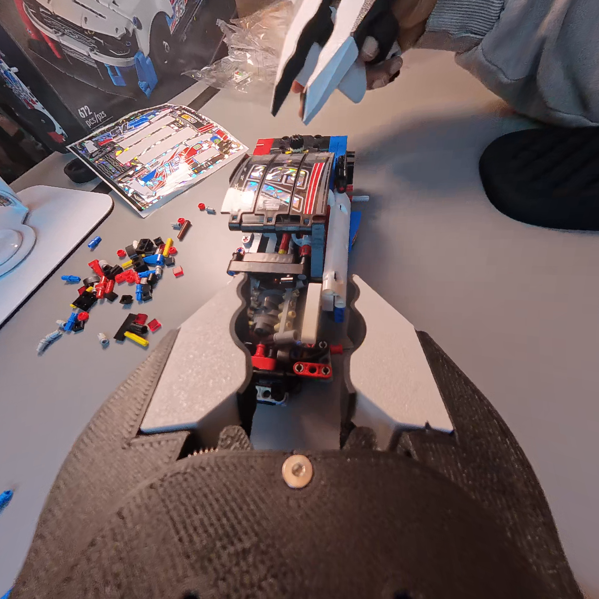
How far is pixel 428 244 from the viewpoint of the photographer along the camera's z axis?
0.729ft

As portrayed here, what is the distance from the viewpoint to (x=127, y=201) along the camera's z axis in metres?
0.288

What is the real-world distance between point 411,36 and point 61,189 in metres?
0.446

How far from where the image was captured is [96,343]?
8.25 inches

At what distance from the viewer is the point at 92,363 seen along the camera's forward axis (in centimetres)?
20.1

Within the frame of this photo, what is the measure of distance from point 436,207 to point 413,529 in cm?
26.3

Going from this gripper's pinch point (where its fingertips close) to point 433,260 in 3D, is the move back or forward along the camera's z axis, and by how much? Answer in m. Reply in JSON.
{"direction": "forward", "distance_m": 0.061}

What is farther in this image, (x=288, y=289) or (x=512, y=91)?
(x=512, y=91)

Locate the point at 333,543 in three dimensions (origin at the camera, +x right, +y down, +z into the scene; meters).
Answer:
(0.006, 0.040, 0.041)

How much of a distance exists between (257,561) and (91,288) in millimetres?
278

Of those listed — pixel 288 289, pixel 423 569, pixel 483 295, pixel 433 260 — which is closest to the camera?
pixel 423 569

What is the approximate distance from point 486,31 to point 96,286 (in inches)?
17.17

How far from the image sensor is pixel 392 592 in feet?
0.121

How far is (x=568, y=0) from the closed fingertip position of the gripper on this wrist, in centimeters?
31.4

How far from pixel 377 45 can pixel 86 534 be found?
31.9 centimetres

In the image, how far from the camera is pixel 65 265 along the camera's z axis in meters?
0.261

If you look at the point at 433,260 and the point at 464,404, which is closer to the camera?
the point at 464,404

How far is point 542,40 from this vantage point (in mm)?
224

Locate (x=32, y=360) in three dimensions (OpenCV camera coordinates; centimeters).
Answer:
(-22.1, 5.0, 20.8)

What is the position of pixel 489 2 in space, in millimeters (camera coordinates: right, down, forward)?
(168, -263, 223)

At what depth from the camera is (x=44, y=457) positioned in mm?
169

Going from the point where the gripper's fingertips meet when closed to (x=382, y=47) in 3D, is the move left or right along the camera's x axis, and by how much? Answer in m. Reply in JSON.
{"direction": "right", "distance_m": 0.069}

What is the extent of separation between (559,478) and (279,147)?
300 mm

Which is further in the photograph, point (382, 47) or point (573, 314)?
point (382, 47)

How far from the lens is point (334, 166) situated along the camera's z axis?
20.4 cm

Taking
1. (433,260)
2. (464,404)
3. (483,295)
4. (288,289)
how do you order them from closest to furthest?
(464,404) → (288,289) → (483,295) → (433,260)

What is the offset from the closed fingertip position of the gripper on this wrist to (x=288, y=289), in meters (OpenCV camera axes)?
(-0.007, 0.008, 0.012)
